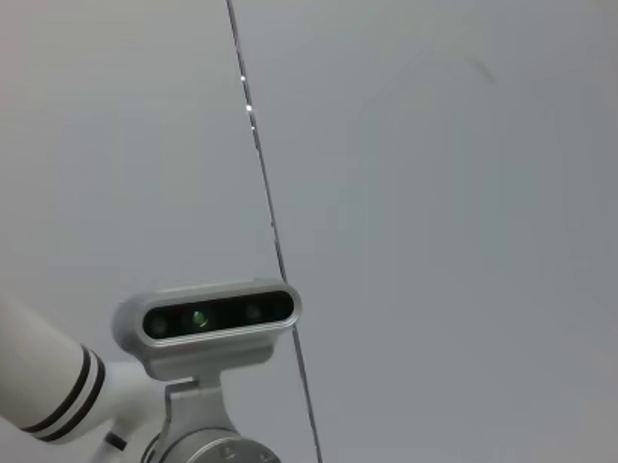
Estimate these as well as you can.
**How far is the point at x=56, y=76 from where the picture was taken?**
About 83.2 centimeters

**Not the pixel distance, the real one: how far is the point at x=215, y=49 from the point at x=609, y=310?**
About 46.9 centimeters

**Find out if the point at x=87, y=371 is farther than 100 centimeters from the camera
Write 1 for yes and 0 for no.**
0

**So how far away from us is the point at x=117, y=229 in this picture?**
About 83.6 centimeters

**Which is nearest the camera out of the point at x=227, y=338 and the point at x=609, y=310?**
The point at x=227, y=338

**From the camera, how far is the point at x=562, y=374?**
About 91.1 centimeters

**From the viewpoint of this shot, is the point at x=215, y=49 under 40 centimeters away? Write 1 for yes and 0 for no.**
0

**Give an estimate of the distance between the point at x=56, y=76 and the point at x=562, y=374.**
About 56.0 centimeters

